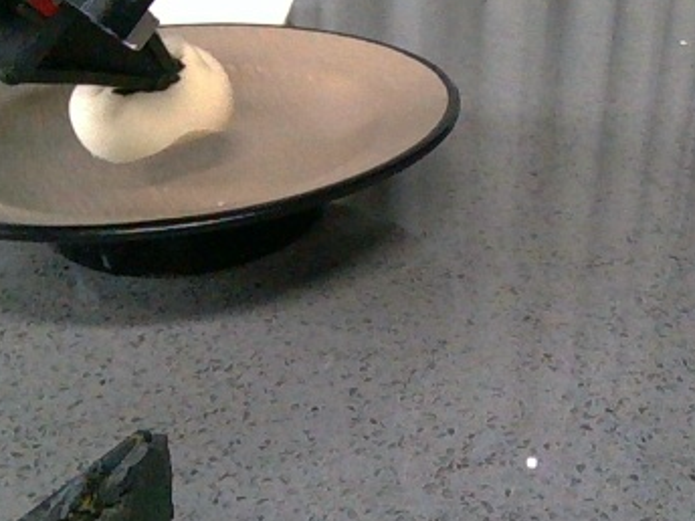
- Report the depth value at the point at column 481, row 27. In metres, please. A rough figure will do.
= 0.62
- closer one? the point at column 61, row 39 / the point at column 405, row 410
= point at column 405, row 410
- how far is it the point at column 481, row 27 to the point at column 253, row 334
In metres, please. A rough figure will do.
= 0.43
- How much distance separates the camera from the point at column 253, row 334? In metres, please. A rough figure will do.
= 0.26
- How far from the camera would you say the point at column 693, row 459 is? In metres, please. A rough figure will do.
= 0.20
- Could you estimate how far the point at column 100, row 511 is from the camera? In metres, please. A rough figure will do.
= 0.08
